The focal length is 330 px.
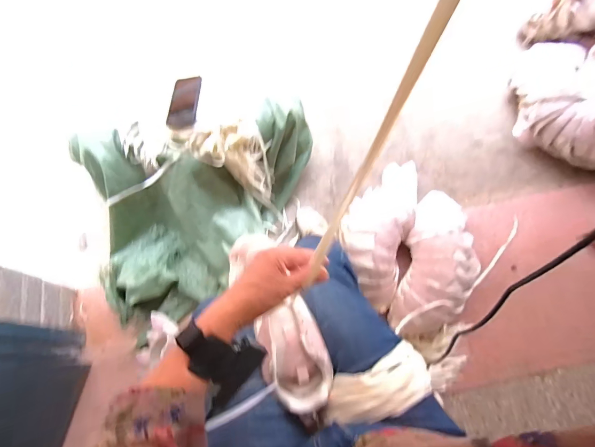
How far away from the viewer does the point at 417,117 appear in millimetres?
1248

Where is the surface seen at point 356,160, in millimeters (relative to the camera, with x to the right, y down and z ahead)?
(222, -236, 1228)

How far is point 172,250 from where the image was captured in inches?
39.34

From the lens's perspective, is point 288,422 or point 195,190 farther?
point 195,190

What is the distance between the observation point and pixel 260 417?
18.05 inches

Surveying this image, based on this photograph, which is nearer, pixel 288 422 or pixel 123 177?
pixel 288 422

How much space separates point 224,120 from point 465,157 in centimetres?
89.7

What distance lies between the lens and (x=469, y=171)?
1203 mm

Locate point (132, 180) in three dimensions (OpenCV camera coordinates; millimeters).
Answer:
(-476, -124, 939)

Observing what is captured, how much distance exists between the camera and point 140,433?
0.25 m

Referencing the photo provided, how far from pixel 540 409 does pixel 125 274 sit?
1.19 m

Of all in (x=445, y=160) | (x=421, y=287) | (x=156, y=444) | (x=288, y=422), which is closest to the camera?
(x=156, y=444)

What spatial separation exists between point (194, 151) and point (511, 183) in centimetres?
106.4

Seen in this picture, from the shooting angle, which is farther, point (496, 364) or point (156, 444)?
point (496, 364)

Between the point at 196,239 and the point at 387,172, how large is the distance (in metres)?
0.64

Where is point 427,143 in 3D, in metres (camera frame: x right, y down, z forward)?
(0.497, -0.307, 1.248)

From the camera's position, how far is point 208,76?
3.151ft

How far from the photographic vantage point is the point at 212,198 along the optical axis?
948mm

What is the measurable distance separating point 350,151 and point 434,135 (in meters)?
0.33

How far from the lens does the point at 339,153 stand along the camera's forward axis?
4.047ft

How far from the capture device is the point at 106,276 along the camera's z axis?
967 millimetres

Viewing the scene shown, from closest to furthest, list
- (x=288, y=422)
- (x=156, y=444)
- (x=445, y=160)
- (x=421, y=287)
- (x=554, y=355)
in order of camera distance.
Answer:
(x=156, y=444)
(x=288, y=422)
(x=421, y=287)
(x=554, y=355)
(x=445, y=160)

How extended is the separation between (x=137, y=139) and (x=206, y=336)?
30.76 inches
